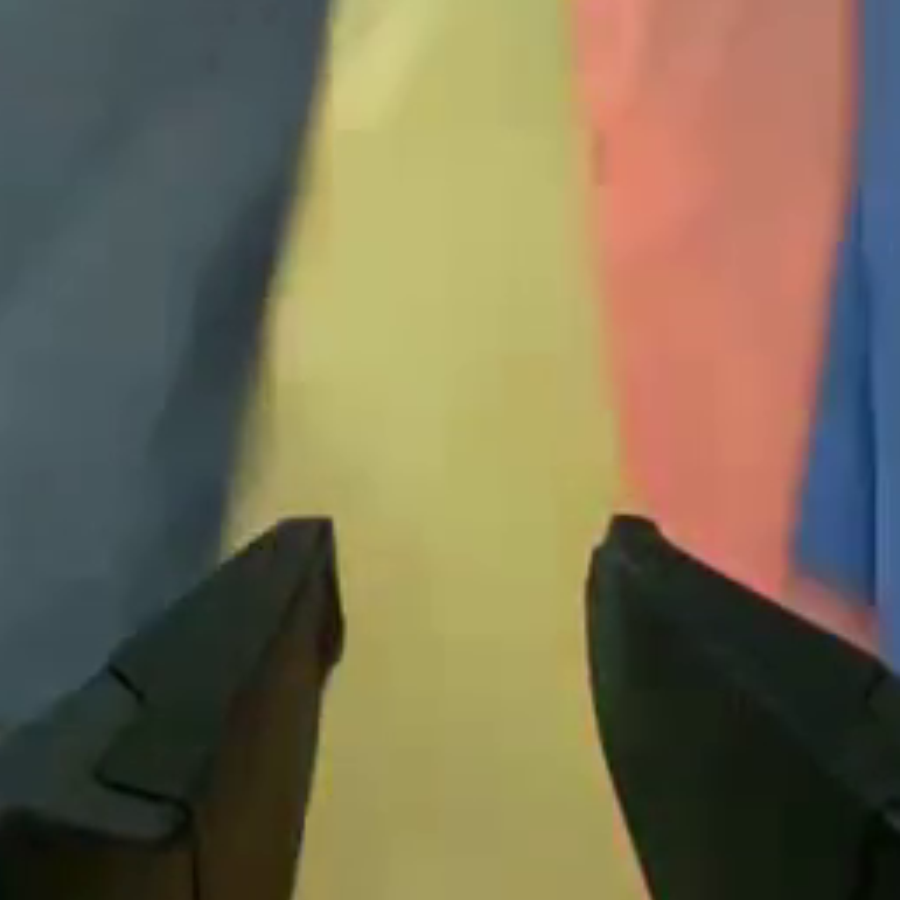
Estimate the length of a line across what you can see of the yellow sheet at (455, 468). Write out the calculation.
Physical size ≈ 5.9 cm
Endpoints: (242, 491), (615, 452)
Size in the image = √((615 − 242)² + (491 − 452)²) = 375 px
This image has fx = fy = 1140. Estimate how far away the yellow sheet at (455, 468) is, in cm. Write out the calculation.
Depth = focal length × physical size / size in the image = 1140 × 5.9 / 375 = 17.9 cm
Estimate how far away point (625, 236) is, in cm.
20.4
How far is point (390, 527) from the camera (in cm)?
17.2
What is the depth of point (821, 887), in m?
0.062
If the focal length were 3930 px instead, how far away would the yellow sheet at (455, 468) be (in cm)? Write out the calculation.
Depth = focal length × physical size / size in the image = 3930 × 5.9 / 375 = 61.8 cm
